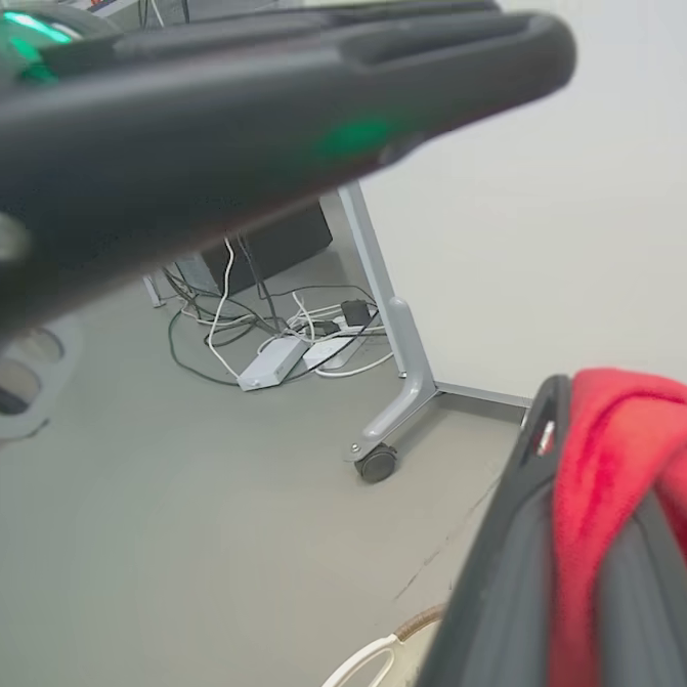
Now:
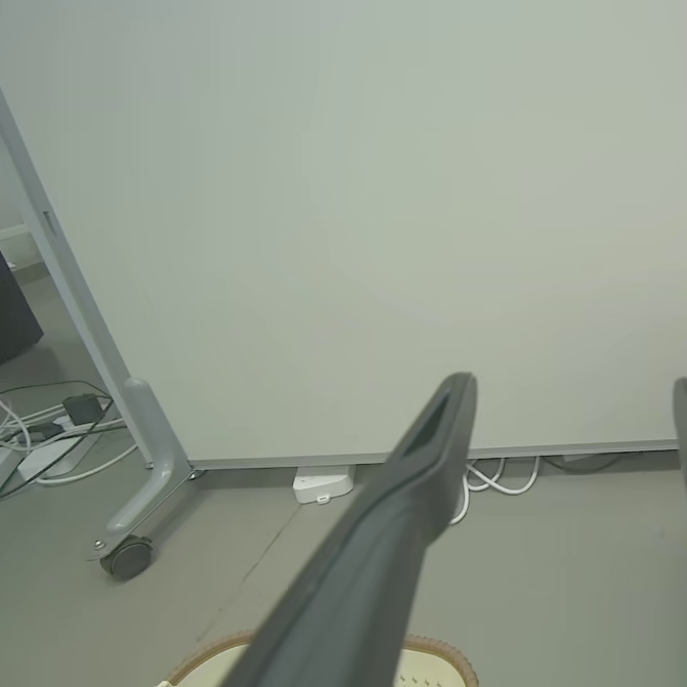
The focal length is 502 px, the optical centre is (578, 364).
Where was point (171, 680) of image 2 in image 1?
[399, 635]
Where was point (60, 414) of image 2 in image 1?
[338, 313]
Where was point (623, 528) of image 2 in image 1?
out of view
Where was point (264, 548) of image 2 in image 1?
[489, 484]
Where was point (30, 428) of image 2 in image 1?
[315, 323]
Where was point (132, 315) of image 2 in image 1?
[403, 236]
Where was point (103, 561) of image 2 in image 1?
[357, 463]
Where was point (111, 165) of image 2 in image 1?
hidden
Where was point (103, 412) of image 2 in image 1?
[371, 318]
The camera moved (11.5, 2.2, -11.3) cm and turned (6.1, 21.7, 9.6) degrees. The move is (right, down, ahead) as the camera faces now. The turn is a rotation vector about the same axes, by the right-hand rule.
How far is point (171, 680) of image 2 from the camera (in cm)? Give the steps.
Match in image 1: (399, 635)
Lens distortion: too large to triangulate
Depth ~ 42.5 cm
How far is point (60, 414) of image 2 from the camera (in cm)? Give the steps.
Match in image 1: (338, 313)
Lens distortion: too large to triangulate
Depth ~ 112.6 cm
